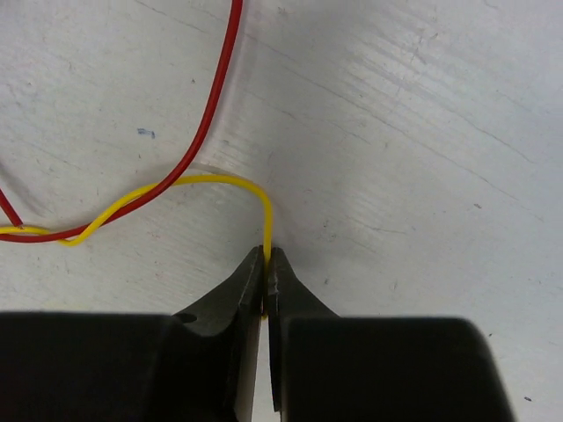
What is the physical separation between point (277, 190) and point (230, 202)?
0.065 ft

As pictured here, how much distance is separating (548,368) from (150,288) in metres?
0.196

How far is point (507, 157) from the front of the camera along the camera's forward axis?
0.122m

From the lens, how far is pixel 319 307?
84 millimetres

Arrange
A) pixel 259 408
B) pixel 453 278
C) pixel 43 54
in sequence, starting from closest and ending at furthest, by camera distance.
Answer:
pixel 259 408, pixel 43 54, pixel 453 278

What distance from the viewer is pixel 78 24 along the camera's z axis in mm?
113

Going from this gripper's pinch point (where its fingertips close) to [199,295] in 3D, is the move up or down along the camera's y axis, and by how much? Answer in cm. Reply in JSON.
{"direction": "down", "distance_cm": 2.1}

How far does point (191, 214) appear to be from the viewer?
0.469 feet

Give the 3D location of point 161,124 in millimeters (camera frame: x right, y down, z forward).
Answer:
(-44, -34, 127)

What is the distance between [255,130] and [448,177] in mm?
73

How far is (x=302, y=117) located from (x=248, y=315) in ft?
0.243

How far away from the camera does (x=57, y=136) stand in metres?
0.132

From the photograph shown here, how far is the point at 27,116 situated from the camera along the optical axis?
0.129 meters

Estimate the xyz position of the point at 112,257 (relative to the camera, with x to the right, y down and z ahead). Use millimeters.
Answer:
(-78, 19, 157)

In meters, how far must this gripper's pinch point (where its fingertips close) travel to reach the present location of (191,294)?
0.044

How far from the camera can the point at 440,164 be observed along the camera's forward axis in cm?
12.5

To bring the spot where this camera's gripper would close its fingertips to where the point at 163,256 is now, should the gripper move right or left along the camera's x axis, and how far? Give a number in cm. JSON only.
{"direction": "left", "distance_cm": 4.7}

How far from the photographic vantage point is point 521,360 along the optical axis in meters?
0.165

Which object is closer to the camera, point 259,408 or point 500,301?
point 259,408

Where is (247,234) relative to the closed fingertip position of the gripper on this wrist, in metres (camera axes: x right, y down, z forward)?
(-0.008, -0.009, -0.004)

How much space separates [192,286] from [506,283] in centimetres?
13.9

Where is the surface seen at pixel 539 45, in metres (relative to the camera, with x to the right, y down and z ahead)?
(0.080, -0.053, 0.106)

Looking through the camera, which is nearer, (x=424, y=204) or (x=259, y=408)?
(x=259, y=408)

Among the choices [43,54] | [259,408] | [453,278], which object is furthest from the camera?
[453,278]

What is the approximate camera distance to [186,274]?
0.158 m

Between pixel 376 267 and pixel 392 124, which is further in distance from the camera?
pixel 376 267

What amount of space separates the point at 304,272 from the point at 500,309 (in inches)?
3.52
